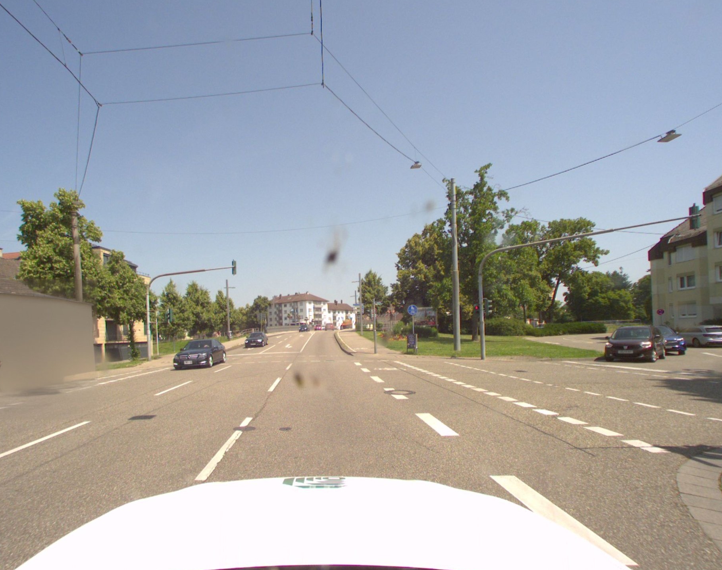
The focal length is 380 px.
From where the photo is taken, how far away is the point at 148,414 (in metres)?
7.04

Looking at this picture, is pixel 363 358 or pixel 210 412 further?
pixel 363 358

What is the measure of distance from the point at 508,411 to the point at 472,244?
32.1 meters

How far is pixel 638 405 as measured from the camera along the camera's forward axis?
8198mm

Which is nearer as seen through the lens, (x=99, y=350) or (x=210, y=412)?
(x=210, y=412)

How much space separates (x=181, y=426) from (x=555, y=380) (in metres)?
10.6

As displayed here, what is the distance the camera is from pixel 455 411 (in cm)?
747

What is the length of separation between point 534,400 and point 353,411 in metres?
4.01

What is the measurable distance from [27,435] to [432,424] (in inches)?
269

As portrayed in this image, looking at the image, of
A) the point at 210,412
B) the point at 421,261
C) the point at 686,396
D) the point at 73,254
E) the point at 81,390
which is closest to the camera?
the point at 210,412

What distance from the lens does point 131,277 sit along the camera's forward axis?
3090cm

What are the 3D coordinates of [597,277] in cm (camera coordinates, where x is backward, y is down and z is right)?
(-7086, -67, 3846)

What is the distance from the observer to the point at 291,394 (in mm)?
9506

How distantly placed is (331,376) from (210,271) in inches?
560

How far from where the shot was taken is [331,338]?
155 ft

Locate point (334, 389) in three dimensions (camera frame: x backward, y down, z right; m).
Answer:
(-10.23, 2.81, -0.79)

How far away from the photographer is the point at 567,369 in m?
15.3

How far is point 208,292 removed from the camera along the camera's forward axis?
45778mm

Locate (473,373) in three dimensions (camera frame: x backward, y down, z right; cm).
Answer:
(-1431, 320, 394)

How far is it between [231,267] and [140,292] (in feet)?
42.1

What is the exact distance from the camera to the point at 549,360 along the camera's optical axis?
19.7 metres

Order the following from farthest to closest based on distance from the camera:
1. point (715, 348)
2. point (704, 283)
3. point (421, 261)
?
point (421, 261)
point (704, 283)
point (715, 348)

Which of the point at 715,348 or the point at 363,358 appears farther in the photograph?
the point at 715,348
